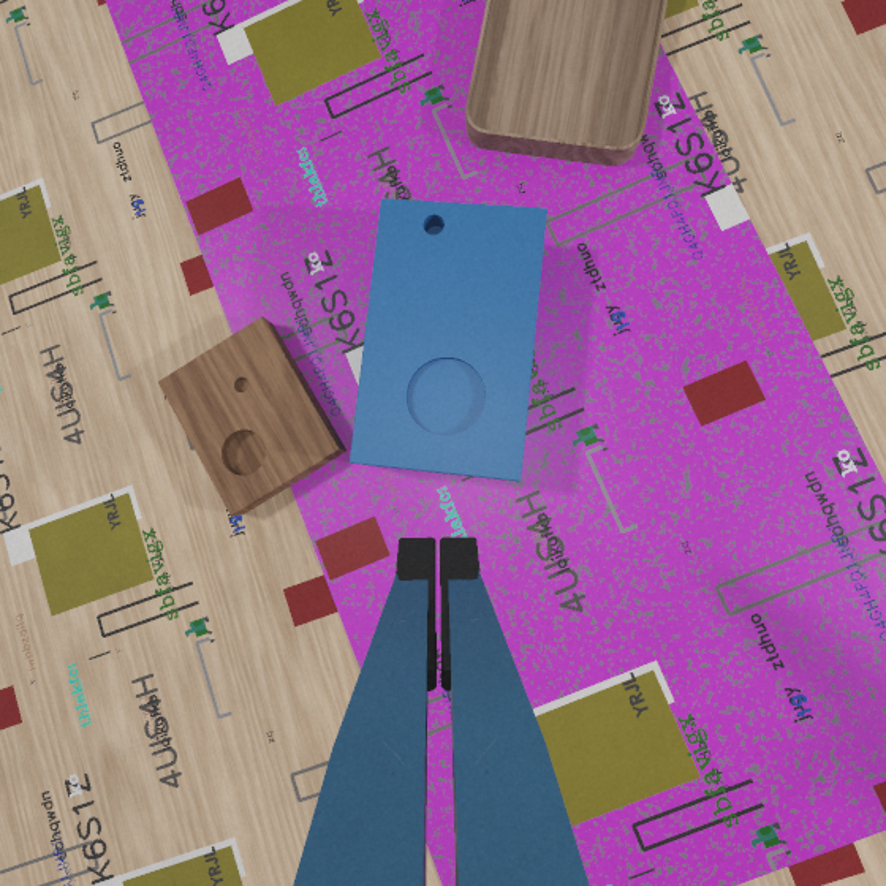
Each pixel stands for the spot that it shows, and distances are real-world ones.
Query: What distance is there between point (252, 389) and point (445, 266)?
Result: 12.6 cm.
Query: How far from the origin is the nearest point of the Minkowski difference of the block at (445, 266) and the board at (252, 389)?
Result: 1.3 cm.
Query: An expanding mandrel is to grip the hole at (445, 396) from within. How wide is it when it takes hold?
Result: 3.9 cm.
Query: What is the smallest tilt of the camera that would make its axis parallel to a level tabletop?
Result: 84°.
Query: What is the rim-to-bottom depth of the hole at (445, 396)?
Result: 0.3 cm.
